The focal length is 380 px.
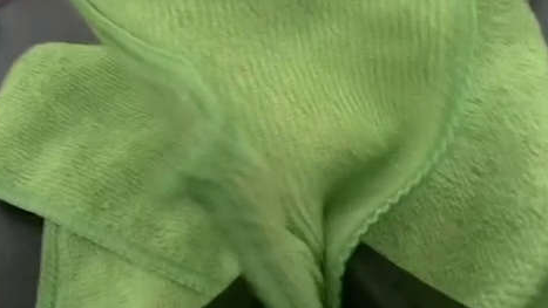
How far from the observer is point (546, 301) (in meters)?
0.105

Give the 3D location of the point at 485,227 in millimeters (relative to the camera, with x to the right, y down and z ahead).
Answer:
(59, 21, 104)

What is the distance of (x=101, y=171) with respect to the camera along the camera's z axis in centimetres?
13.8

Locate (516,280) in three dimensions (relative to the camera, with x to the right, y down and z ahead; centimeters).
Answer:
(6.5, 3.4, 9.8)

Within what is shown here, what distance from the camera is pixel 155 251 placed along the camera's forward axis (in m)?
0.123

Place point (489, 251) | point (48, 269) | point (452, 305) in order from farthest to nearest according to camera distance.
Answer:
point (48, 269), point (489, 251), point (452, 305)

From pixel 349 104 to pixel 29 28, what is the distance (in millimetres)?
237

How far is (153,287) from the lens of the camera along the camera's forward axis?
12.0cm

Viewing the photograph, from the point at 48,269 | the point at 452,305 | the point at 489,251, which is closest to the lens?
the point at 452,305

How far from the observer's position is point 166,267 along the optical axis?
12.1 centimetres

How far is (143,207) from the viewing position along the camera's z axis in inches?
5.02

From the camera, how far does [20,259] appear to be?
13.9 centimetres

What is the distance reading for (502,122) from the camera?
0.358 ft

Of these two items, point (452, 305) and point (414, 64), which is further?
point (414, 64)

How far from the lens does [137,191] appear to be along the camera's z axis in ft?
0.426

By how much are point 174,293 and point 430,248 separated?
0.079 metres

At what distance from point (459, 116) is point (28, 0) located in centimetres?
29.9

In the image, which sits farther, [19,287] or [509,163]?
[19,287]

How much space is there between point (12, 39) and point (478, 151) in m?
0.271

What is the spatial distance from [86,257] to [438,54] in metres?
0.132

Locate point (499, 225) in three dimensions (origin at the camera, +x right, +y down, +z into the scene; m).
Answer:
(0.063, 0.020, 0.103)

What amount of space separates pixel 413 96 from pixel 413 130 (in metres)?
0.010

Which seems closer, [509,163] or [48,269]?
[509,163]
